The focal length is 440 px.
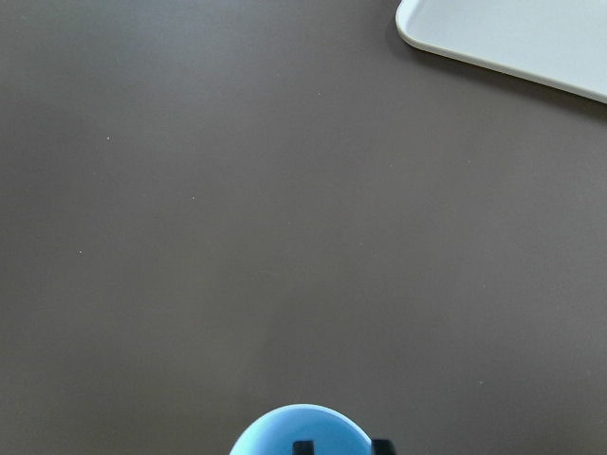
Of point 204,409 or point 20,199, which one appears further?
point 20,199

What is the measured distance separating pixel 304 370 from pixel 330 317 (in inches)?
1.53

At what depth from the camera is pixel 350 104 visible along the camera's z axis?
368mm

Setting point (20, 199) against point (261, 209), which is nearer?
point (261, 209)

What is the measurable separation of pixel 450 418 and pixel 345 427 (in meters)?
0.097

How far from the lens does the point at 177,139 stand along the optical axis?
38.2cm

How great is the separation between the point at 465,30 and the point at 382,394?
1.000 feet

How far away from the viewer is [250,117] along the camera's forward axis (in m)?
0.379

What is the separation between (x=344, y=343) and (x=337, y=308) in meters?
0.024

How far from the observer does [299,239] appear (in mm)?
328

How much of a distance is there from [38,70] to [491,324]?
1.566ft

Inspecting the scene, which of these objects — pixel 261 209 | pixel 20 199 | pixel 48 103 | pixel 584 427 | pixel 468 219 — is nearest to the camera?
pixel 584 427

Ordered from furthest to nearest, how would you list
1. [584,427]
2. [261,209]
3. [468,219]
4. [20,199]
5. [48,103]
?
[48,103] > [20,199] > [261,209] > [468,219] > [584,427]

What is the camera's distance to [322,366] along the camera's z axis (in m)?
0.290

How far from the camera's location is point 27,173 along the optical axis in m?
0.393

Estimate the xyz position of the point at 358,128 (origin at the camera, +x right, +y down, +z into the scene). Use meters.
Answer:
(0.044, -0.080, 0.358)

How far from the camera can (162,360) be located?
1.011ft

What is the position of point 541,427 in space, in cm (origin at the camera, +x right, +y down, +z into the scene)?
(13.9, 11.9, 25.7)

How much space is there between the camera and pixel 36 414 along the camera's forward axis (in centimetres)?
30.7

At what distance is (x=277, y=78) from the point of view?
391 millimetres

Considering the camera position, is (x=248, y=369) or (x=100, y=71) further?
(x=100, y=71)

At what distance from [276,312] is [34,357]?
184mm

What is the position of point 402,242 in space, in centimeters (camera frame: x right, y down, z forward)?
(7.0, 1.2, 31.5)
